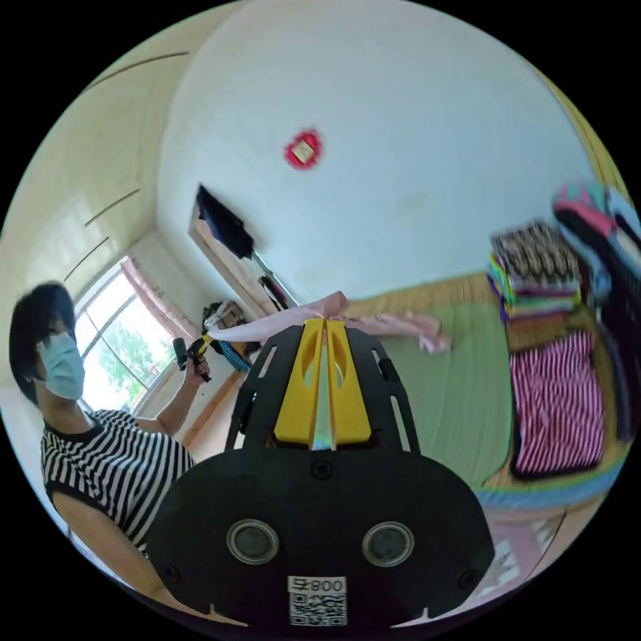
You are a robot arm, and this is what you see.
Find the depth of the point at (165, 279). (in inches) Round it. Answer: I'd say 113 in.
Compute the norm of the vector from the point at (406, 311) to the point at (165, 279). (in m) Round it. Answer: I'd say 4.11 m.
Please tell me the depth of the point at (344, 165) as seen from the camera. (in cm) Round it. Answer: Roughly 87 cm.
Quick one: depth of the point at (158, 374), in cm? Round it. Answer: About 270 cm.
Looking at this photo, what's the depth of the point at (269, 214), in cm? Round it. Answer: Its depth is about 139 cm.
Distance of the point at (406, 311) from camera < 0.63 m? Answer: No
